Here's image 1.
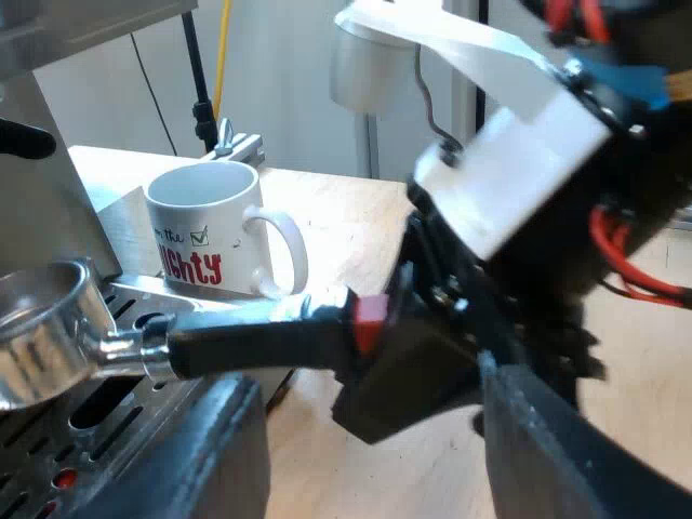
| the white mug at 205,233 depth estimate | 446 mm |
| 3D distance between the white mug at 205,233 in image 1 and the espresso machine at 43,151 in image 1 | 151 mm |
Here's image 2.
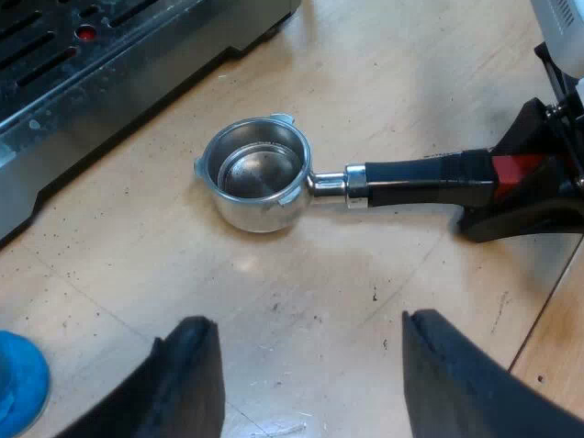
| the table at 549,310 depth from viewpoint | 331 mm |
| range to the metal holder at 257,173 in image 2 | 315 mm |
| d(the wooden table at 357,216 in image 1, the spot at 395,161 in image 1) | 634 mm |
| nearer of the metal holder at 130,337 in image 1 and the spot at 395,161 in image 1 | the metal holder at 130,337 in image 1 |
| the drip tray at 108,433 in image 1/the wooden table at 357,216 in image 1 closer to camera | the drip tray |
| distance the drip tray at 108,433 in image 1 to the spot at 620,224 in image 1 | 248 mm |
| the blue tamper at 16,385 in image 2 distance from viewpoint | 243 mm |
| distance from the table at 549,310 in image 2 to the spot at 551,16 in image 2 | 174 mm |
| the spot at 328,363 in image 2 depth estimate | 292 mm |
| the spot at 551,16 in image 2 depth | 240 mm |
